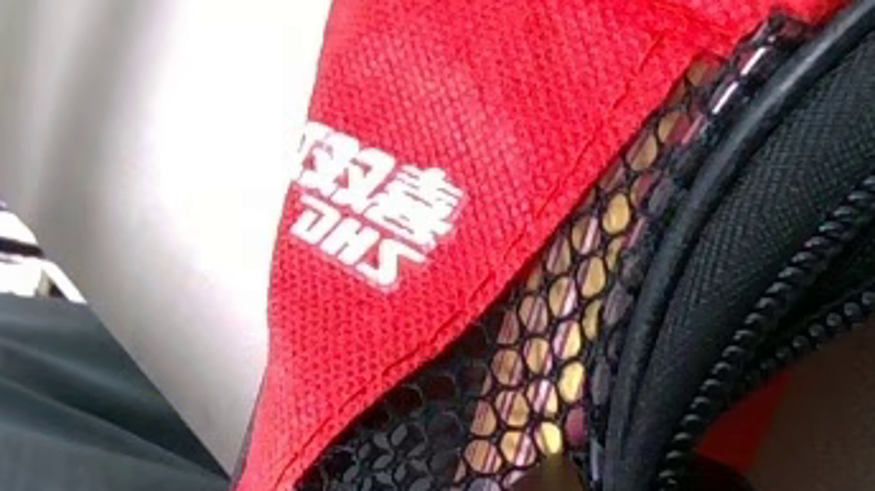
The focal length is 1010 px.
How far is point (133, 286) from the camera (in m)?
0.358
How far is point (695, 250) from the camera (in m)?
0.078
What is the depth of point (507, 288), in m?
0.107
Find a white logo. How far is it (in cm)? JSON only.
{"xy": [377, 214], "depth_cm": 12.0}
